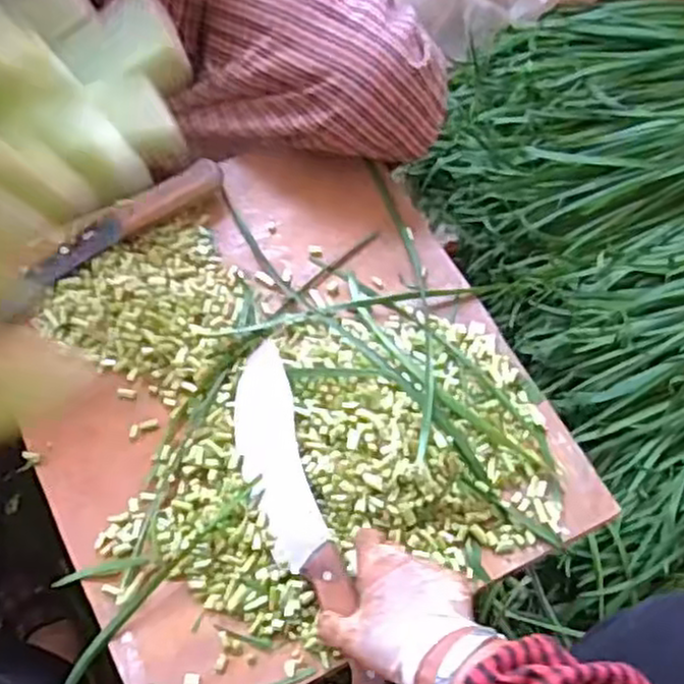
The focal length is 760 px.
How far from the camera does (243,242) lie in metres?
0.770

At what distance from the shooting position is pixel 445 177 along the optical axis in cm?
109.0

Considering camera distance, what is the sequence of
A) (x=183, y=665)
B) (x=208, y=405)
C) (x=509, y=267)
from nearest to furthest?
1. (x=183, y=665)
2. (x=208, y=405)
3. (x=509, y=267)

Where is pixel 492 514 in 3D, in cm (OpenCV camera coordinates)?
(12.4, 14.4, 60.0)

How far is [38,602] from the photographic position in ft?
2.710

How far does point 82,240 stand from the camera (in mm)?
757

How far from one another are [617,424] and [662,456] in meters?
0.058

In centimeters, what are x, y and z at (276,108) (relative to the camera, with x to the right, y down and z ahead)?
(-5.9, -21.6, 78.4)

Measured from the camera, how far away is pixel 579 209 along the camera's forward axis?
0.937 meters

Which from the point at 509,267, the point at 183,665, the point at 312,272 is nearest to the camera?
the point at 183,665

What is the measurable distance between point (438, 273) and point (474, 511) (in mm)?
246

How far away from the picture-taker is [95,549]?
615mm

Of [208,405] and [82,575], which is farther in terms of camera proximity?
[208,405]

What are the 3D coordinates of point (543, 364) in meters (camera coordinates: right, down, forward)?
(0.239, 0.031, 0.882)

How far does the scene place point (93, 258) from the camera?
753 millimetres

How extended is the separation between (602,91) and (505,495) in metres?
0.616

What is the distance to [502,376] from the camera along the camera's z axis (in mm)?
668

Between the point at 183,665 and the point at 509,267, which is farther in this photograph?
the point at 509,267

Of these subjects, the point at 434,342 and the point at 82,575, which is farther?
the point at 434,342

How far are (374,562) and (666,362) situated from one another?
45.4 centimetres

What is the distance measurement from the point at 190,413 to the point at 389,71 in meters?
0.350

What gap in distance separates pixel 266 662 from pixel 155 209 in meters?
0.437

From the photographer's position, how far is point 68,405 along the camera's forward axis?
0.686 m
